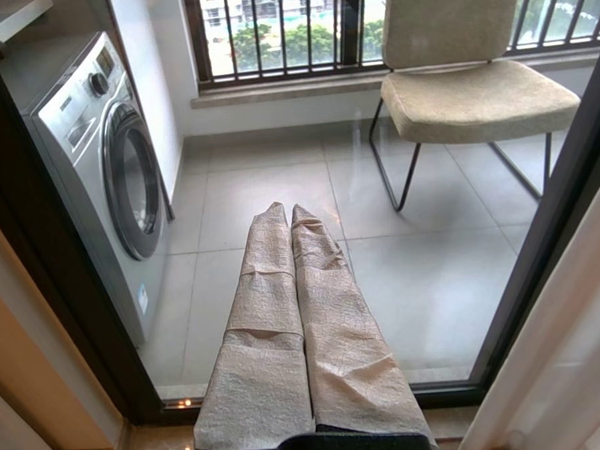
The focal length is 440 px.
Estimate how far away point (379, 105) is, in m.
1.811
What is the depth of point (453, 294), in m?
1.307
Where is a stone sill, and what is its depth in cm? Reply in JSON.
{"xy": [302, 91], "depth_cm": 185.2}
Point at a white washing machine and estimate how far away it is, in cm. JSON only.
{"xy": [65, 75], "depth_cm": 93.3}
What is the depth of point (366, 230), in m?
1.542
